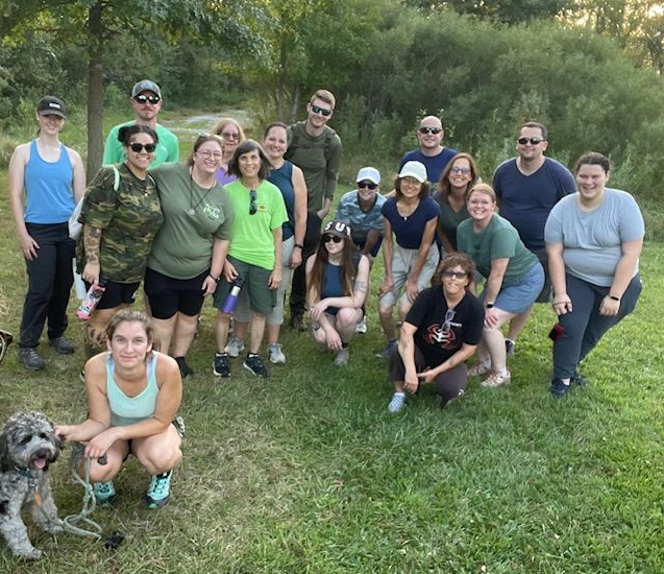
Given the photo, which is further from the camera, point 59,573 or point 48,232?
point 48,232

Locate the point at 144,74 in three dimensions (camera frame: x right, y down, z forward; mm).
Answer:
(-8658, -9788, 27477)

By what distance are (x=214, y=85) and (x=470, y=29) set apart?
20.8 meters

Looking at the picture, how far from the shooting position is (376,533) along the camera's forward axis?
3.04 m

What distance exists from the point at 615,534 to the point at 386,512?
1179 millimetres

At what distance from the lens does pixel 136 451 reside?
2993 mm

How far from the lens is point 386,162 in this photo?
14572 mm

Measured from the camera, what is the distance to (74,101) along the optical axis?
22867 millimetres

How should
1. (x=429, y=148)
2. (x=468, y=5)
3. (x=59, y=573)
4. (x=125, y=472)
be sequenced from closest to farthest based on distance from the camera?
(x=59, y=573) < (x=125, y=472) < (x=429, y=148) < (x=468, y=5)

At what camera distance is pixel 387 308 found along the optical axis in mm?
5051

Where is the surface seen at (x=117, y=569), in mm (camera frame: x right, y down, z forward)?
(-979, 1285, 2714)

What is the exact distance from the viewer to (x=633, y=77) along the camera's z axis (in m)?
14.1

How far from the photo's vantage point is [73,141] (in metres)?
16.4

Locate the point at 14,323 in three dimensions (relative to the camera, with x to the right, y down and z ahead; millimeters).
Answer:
(-2790, 316, 5224)

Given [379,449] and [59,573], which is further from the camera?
[379,449]

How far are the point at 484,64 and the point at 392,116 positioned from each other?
267 centimetres

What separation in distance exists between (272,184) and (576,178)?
2.24 m

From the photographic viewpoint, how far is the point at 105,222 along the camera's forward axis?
3.71m

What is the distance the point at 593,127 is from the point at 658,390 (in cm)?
1012

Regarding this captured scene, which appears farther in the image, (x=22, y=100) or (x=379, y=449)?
(x=22, y=100)

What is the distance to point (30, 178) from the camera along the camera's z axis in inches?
163

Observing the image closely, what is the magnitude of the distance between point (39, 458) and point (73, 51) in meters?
24.6

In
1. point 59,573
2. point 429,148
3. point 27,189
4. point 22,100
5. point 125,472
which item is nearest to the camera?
point 59,573
